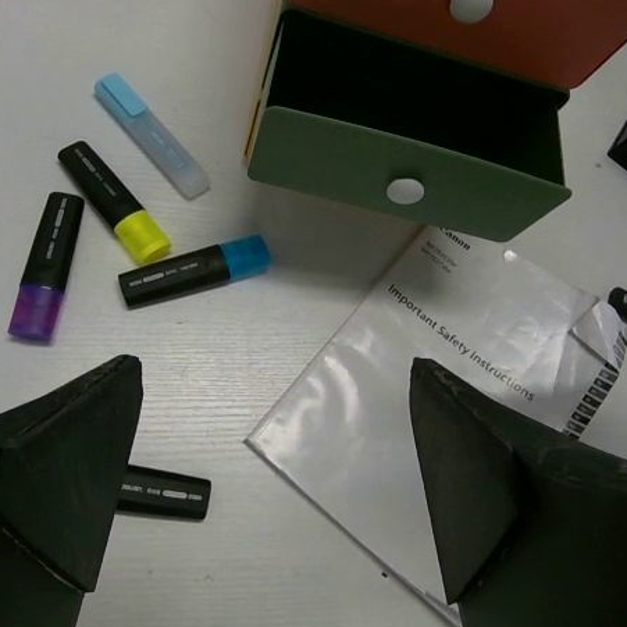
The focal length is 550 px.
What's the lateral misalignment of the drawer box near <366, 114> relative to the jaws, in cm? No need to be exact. Right by 6 cm
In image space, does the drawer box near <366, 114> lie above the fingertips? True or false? True
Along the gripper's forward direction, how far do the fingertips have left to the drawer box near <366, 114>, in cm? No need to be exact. 27 cm
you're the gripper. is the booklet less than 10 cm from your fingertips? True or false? False
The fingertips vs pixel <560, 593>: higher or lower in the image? Higher
